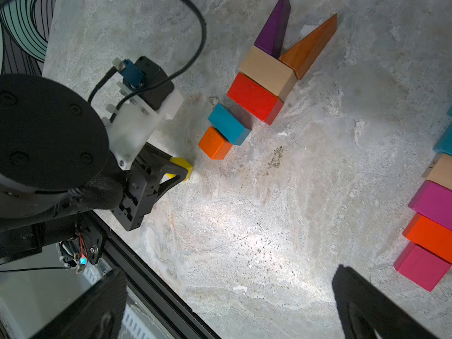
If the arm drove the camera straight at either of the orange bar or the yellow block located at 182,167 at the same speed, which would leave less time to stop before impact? the orange bar
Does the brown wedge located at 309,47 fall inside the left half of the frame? no
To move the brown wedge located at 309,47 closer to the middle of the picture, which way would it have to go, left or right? left
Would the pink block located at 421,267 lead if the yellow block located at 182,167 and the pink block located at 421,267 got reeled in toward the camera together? yes
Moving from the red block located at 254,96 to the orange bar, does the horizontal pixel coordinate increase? yes
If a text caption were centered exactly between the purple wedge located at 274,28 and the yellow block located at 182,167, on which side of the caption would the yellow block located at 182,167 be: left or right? left
